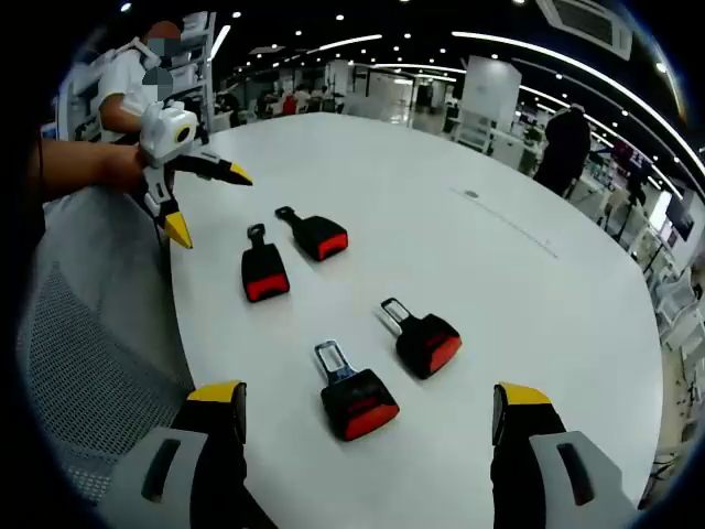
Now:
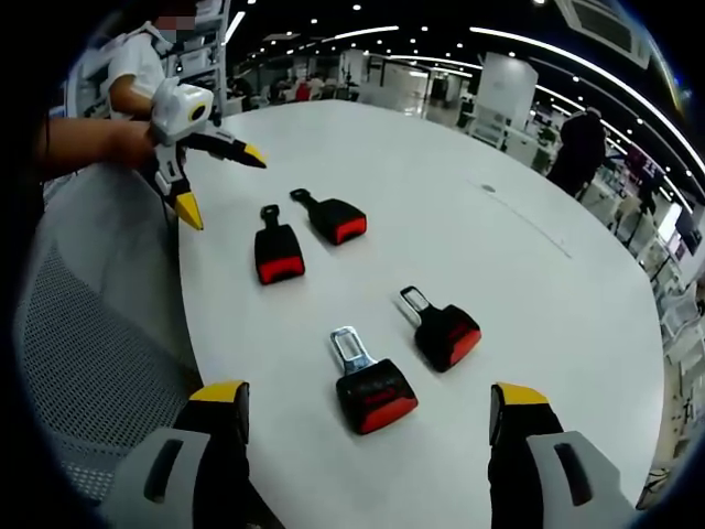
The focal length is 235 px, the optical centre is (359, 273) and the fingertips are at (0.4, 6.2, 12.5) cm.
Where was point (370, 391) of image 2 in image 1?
[353, 399]
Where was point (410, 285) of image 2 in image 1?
[390, 297]
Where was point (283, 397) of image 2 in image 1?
[273, 406]
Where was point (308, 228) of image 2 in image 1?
[293, 246]
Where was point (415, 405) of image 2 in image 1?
[397, 411]
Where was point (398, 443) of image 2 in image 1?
[383, 449]
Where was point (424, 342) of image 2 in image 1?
[405, 351]
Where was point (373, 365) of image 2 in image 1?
[356, 375]
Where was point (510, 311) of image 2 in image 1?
[492, 316]
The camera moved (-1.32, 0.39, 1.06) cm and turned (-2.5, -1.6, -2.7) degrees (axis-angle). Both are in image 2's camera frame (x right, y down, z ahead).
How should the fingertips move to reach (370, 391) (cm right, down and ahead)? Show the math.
In image 1: (353, 399)
Lens distortion: too large to triangulate
Depth ≈ 15.0 cm
Right of the camera ≈ 0.8 cm
Down from the camera ≈ 8.3 cm
From the fingertips = (right, down, depth) - fingertips = (0.8, 8.3, 15.0) - (0.4, 6.2, 12.5) = (0.4, 2.1, 2.5) cm
Would closing now pinch that exact spot? no
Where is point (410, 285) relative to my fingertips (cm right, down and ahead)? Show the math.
In image 1: (390, 297)
Lens distortion: small
Without the rotation = (390, 297) rotated by (2.5, 1.6, 2.7) degrees = (396, 288)
Shift in x = 396 - 410 = -14 px
Pixels from centre = 396 - 359 = 37 px
Depth = (focal length × move right - pixels from centre × move ahead) / shift = (235 × (-1.32) - 37 × 1.06) / (-14) = (-310.2 - 39.22) / (-14) = -349.42 / (-14) = 25.0 cm
Right of the camera = (x - centre x) × depth / focal length = (410 - 359) × 25.0 / 235 = 5.4 cm
Down from the camera = (y - centre y) × depth / focal length = (285 - 273) × 25.0 / 235 = 1.3 cm
From the fingertips = (right, down, depth) - fingertips = (5.4, 1.3, 25.0) - (0.4, 6.2, 12.5) = (5.0, -4.9, 12.5) cm
Would closing now pinch that exact spot? no
